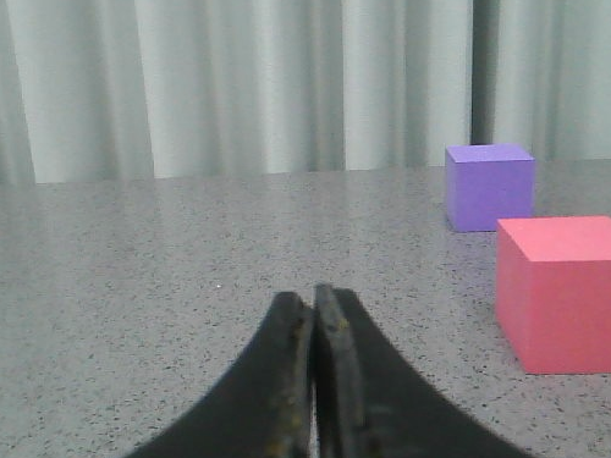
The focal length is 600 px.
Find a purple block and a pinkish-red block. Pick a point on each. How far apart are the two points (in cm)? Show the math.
Purple block: at (490, 185), depth: about 47.8 cm
Pinkish-red block: at (579, 292), depth: about 28.4 cm
Offset across the image: about 5.6 cm
Depth offset = 47.8 - 28.4 = 19.4 cm
Distance = sqrt(offset across the image^2 + depth offset^2) = sqrt(5.6^2 + 19.4^2) = 20.2 cm
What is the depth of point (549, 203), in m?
0.55
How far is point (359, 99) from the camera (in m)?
0.69
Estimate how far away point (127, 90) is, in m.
0.72
